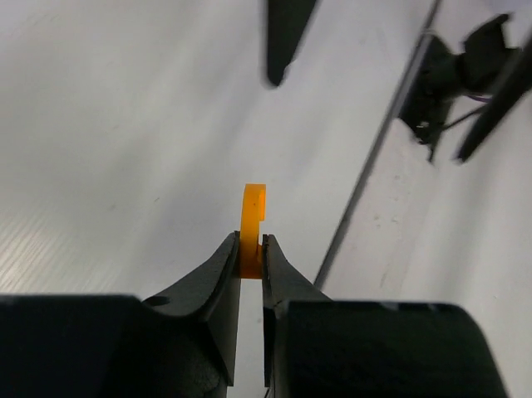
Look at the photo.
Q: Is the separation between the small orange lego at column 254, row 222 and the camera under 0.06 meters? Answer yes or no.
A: no
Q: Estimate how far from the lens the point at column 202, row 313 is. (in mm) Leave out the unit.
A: 66
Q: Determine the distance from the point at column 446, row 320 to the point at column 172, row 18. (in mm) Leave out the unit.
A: 382
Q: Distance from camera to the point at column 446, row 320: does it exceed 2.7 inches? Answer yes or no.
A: no
